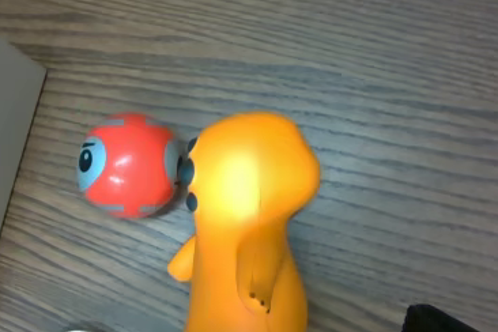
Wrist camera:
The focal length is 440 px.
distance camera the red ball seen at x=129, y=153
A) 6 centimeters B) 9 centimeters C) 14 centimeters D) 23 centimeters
D
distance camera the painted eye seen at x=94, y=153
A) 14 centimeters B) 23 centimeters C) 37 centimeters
B
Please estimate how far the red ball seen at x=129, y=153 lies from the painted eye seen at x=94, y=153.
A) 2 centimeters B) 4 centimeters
A
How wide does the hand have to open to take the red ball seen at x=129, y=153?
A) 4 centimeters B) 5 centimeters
B
